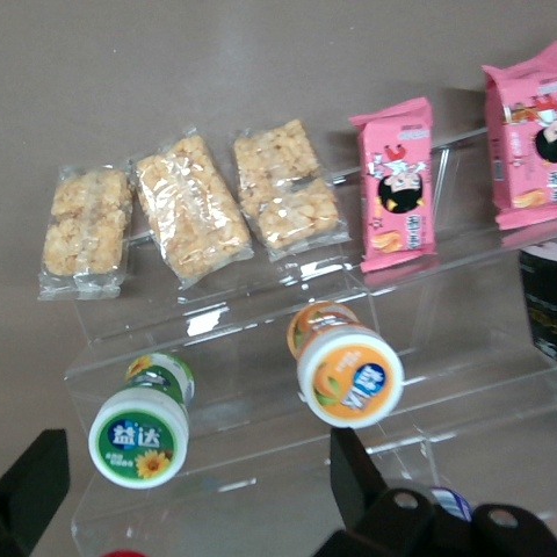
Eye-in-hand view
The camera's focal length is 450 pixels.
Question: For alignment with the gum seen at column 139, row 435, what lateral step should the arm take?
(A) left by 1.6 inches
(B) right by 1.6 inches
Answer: A

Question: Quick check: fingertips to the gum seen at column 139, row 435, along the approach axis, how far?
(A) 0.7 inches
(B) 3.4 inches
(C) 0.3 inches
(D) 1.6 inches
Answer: B

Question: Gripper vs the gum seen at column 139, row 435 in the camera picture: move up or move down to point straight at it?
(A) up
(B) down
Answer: B

